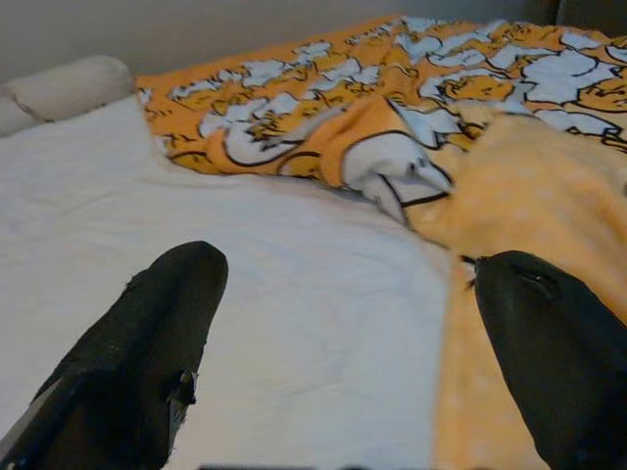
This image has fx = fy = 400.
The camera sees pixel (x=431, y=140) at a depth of 441 millimetres.
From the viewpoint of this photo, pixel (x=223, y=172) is 599 millimetres away.
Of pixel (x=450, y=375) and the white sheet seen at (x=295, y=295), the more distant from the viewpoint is the white sheet seen at (x=295, y=295).
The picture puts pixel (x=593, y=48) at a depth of 711 millimetres.
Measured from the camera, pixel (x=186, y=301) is 77 millimetres away.
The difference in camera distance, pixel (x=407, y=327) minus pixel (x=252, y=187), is -222 millimetres.
